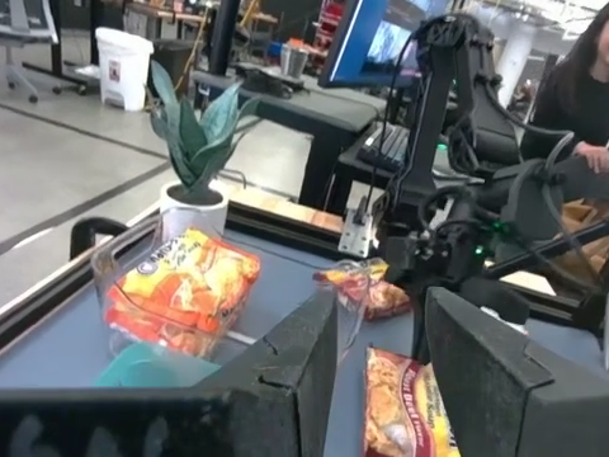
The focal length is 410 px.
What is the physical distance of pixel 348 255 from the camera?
681 millimetres

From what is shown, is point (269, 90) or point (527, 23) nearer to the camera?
point (269, 90)

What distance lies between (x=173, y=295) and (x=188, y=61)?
383.2 centimetres

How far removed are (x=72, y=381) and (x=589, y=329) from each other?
0.724m

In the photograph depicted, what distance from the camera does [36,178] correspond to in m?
2.395

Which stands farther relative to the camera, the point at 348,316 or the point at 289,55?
the point at 289,55

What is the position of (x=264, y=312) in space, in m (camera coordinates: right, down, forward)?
(-0.049, 0.107, 0.527)

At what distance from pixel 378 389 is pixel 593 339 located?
1.441 ft

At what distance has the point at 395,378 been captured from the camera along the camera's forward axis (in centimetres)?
43.3

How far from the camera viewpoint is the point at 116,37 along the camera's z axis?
3.513m

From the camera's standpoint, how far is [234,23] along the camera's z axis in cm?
105.5

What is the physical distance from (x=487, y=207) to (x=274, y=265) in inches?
12.98

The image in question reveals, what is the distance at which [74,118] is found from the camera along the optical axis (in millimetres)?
3313

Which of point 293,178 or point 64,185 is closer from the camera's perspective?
point 64,185

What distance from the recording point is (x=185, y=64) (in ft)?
12.489

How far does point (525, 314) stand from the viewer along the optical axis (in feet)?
1.211

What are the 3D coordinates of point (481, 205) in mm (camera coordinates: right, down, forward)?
(187, -25, 415)
